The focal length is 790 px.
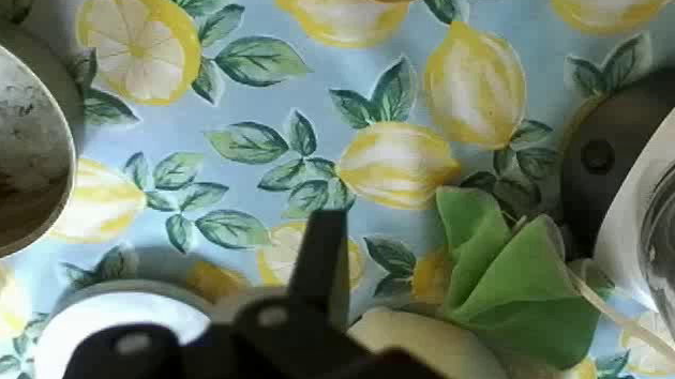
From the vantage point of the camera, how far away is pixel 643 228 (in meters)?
0.50

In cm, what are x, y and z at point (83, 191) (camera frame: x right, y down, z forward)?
(-17.4, 0.0, 56.4)

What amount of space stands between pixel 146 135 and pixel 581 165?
29.2 cm

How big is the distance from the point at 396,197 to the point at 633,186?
162 mm

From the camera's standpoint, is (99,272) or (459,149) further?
(99,272)

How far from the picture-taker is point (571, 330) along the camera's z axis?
56.9 centimetres

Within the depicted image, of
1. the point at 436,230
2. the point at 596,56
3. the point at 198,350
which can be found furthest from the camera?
the point at 436,230

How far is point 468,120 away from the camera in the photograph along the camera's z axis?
52.4 centimetres

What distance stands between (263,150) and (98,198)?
0.399 ft

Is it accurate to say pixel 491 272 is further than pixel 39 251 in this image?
No

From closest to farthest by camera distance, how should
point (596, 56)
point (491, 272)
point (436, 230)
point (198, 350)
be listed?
point (198, 350) → point (596, 56) → point (491, 272) → point (436, 230)

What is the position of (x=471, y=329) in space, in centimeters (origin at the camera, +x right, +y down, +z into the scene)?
(10.3, 10.6, 59.6)

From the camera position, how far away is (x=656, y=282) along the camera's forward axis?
0.51 metres

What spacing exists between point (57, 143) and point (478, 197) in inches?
11.18

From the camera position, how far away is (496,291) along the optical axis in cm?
53.9

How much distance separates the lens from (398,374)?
0.10 meters

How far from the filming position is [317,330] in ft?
0.37

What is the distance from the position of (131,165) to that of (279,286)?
14.0 centimetres

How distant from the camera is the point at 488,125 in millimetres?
525

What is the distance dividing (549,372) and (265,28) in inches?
13.67

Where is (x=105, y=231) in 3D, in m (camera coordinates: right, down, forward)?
(-0.163, 0.029, 0.579)

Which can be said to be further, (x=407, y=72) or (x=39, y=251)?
(x=39, y=251)

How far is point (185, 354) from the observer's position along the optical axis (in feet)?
0.38
